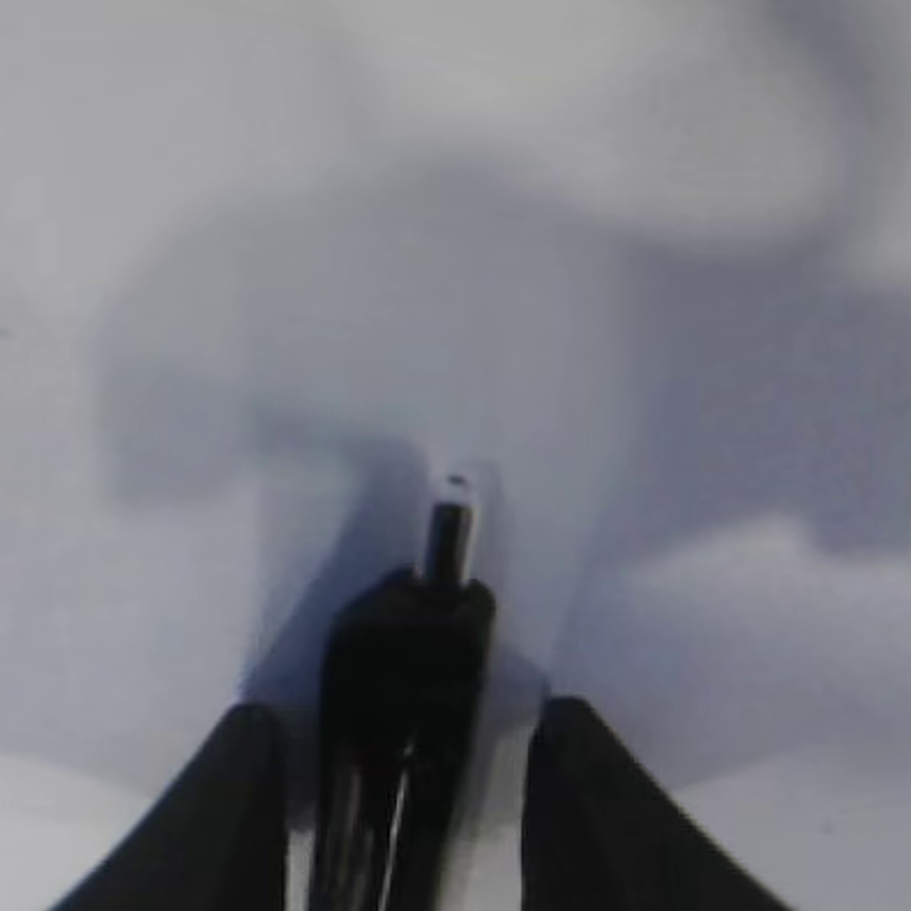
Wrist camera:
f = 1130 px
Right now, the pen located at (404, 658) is 1.7 cm from the gripper tips.
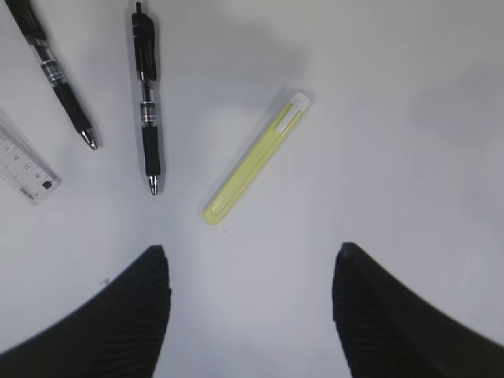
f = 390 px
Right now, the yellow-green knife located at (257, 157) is 19.1 cm from the gripper tips.
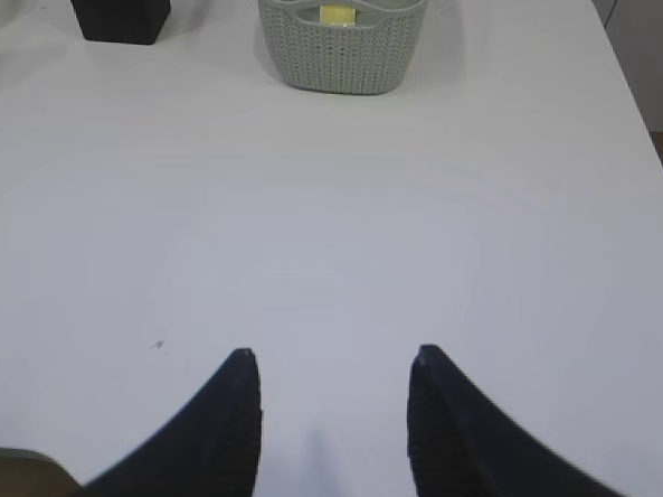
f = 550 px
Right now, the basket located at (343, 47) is 40.8 cm from the gripper tips.
